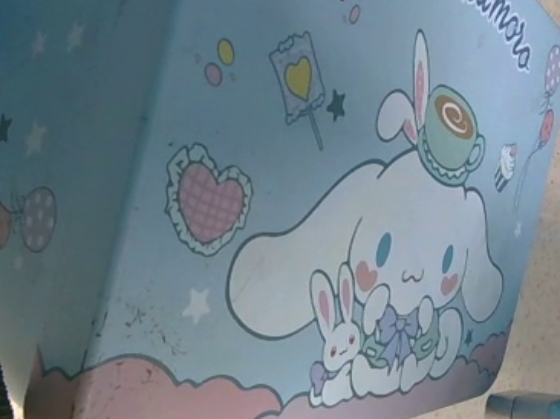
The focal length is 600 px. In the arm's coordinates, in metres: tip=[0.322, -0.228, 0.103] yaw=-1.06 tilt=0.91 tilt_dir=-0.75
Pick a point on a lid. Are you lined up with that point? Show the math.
Lid: pixel (257, 161)
Going straight down, the gripper lands at: (217, 354)
Offset right in the picture ≈ 0.011 m
Offset up in the picture ≈ 0.033 m
Picture right, in the arm's axes = (cos(yaw), sin(yaw)) = (cos(-1.06), sin(-1.06)) = (0.489, -0.872)
Picture up, in the arm's axes = (-sin(yaw), cos(yaw)) = (0.872, 0.489)
Move = offset right × picture right + offset up × picture up = 0.011 × (0.489, -0.872) + 0.033 × (0.872, 0.489) = (0.034, 0.007) m
Target = tip + move = (0.322, -0.228) + (0.034, 0.007) = (0.356, -0.221) m
Distance to move = √(0.034² + 0.007²) = 0.035 m
Lined up (within 0.02 m)? 0.035 ≥ 0.02, so no
